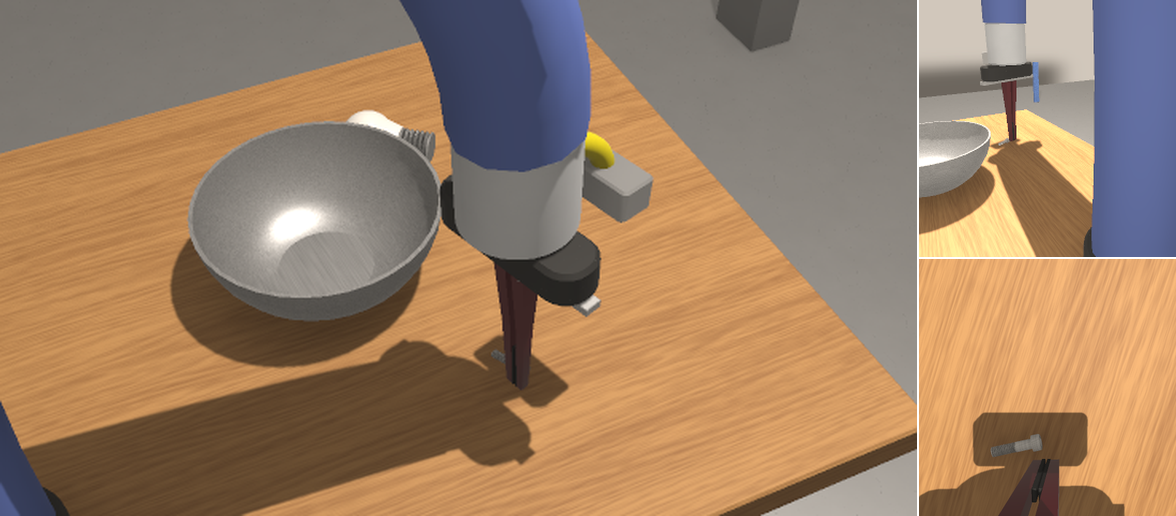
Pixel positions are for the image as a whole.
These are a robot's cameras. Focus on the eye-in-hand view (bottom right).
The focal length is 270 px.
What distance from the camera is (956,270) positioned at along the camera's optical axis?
0.527 feet

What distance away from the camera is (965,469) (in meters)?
0.17

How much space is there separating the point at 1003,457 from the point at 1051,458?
0.03 m

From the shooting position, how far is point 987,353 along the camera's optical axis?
0.16 meters

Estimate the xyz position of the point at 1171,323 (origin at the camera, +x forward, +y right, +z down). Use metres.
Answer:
(0.152, 0.071, -0.037)

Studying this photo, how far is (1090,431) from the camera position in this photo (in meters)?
0.16

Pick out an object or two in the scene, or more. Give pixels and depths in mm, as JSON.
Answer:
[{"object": "bolt", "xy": [1018, 446], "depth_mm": 154}]

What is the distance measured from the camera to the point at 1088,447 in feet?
0.52

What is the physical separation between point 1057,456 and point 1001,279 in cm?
10.7

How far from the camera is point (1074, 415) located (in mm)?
158

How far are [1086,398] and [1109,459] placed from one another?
3.8 centimetres

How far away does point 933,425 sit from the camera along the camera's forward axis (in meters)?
0.17

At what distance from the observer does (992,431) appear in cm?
16.3

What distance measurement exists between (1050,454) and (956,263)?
12.2 cm

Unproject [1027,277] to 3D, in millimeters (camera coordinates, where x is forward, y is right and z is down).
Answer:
(157, -11, -63)
